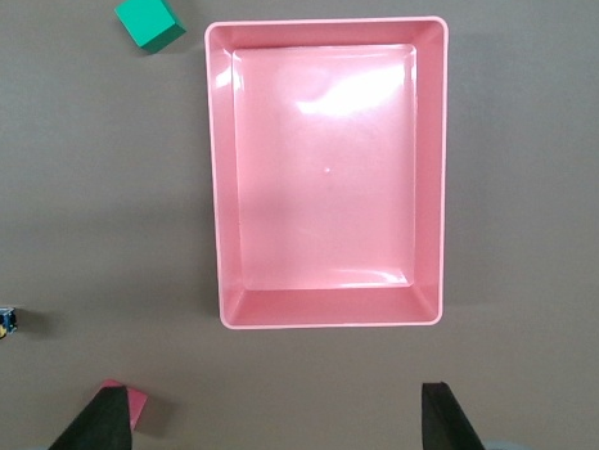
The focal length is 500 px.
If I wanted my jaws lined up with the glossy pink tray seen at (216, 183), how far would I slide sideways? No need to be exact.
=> Roughly 8 centimeters to the left for the glossy pink tray.
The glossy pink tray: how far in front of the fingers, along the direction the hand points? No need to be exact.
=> Roughly 37 centimeters ahead of the tips.
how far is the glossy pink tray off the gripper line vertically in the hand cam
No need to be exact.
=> You need 5 centimeters up.
